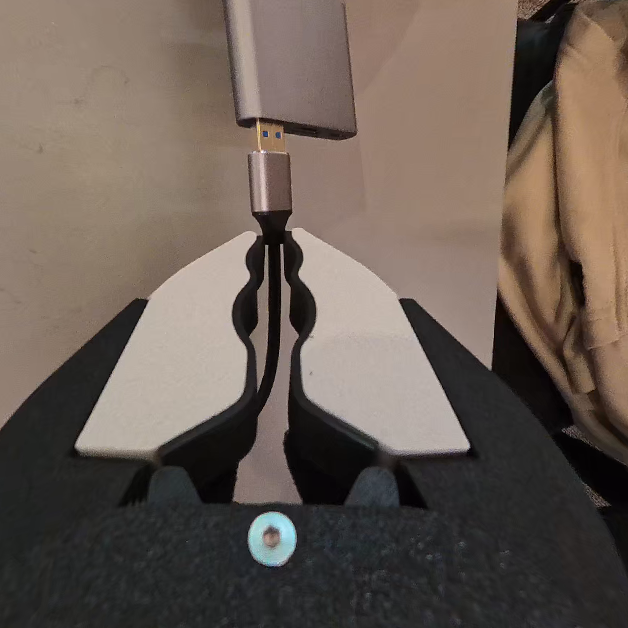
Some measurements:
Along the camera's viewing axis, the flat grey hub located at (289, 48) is 12 centimeters out.
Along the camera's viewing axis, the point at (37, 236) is 19 centimeters out.
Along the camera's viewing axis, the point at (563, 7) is 36 centimeters out.
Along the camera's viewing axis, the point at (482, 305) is 25 centimeters out.
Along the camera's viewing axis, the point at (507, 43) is 23 centimeters out.
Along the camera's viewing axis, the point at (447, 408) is 7 centimeters out.
